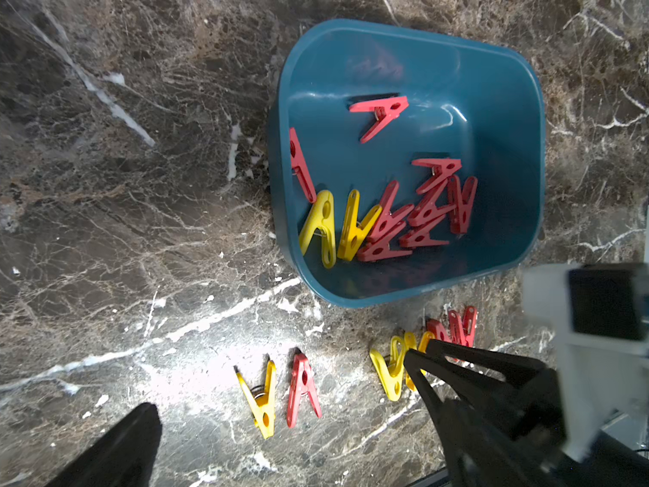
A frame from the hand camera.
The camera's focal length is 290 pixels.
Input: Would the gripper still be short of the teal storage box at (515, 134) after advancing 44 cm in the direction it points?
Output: nope
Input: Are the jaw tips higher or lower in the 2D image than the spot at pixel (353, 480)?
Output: higher
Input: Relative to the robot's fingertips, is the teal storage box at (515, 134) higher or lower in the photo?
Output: higher
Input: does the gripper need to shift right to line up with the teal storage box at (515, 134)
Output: yep
